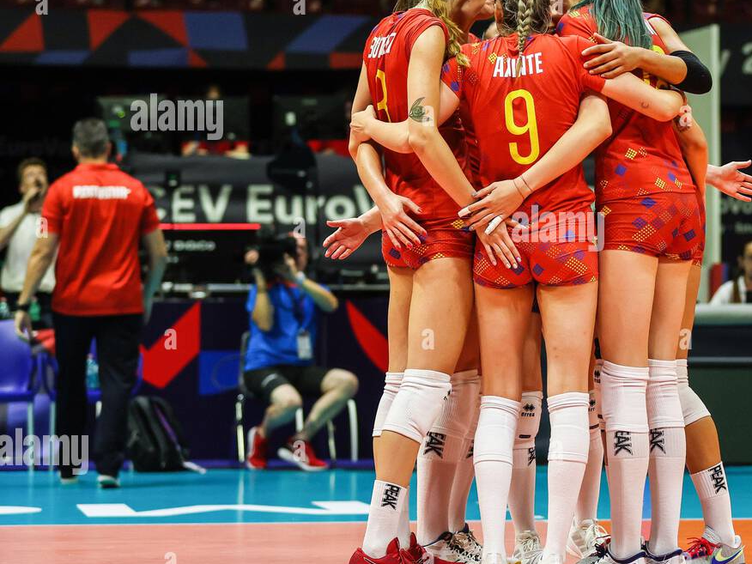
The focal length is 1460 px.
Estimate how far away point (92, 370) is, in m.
9.684
